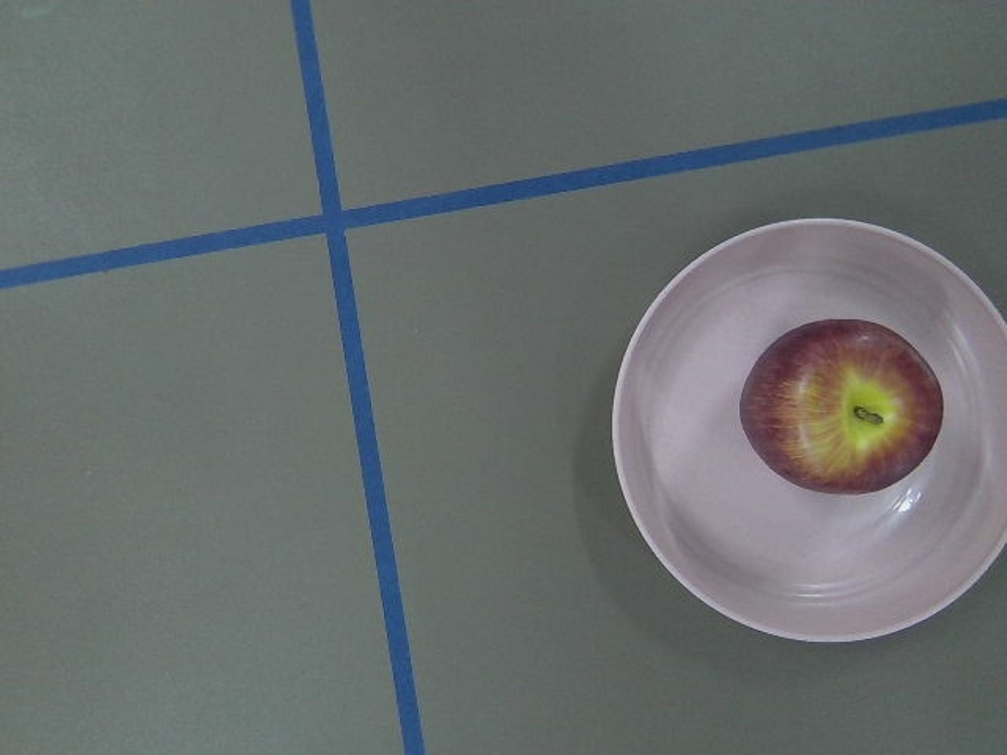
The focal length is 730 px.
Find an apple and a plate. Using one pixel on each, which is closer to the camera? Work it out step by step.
Apple: pixel (841, 405), depth ≈ 30.4 cm
Plate: pixel (795, 562), depth ≈ 36.5 cm
Comparison: 30.4 < 36.5
Answer: apple
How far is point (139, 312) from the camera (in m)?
0.387
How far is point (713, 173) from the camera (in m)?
0.382
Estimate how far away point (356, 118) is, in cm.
38.9
